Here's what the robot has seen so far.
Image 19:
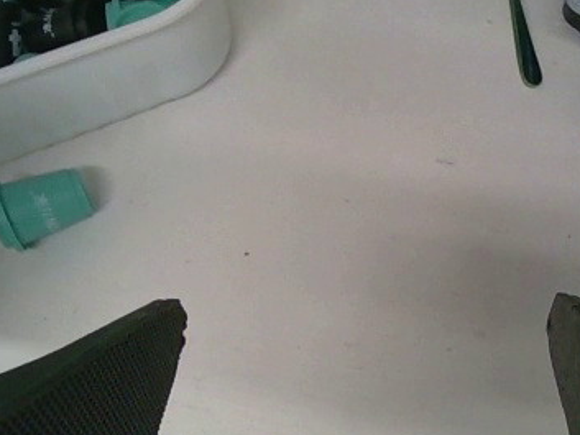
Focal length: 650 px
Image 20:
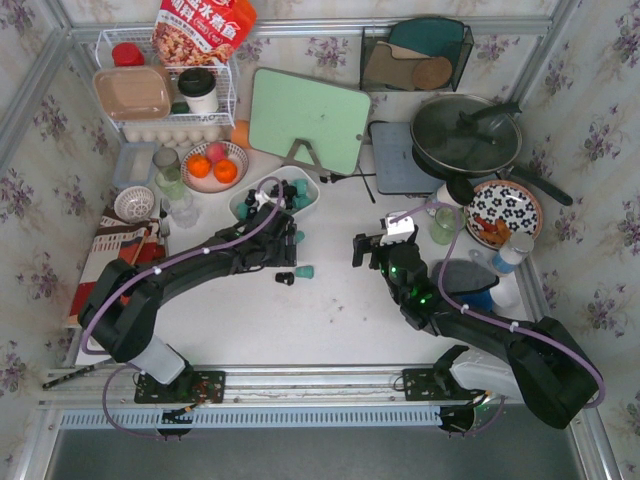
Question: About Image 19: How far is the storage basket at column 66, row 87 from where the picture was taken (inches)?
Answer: 12.8 inches

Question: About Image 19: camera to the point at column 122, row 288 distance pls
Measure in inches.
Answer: 12.4 inches

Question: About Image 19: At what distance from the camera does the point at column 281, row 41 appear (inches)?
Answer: 14.9 inches

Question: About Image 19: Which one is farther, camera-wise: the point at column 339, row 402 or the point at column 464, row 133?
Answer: The point at column 464, row 133

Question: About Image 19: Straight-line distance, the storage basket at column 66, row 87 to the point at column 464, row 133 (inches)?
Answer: 7.7 inches

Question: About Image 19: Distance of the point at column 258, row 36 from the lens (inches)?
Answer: 15.1 inches

